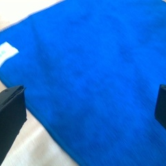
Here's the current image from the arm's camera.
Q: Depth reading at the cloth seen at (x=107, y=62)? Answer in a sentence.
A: The camera is 18.5 cm from the cloth seen at (x=107, y=62).
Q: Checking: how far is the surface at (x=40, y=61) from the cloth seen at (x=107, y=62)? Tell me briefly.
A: Straight line: 8.1 cm.
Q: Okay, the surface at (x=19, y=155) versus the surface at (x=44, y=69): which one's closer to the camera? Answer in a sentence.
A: It's the surface at (x=19, y=155).
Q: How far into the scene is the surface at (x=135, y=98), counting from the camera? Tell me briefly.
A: Roughly 16.2 cm from the viewpoint.
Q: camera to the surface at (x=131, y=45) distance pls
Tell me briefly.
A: Somewhere near 20.4 cm.
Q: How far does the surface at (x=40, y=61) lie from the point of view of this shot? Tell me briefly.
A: Estimated at 17.6 cm.
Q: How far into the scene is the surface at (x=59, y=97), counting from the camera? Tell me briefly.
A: 15.5 cm or so.
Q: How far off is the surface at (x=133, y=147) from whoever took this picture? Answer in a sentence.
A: The surface at (x=133, y=147) sits about 13.5 cm away.
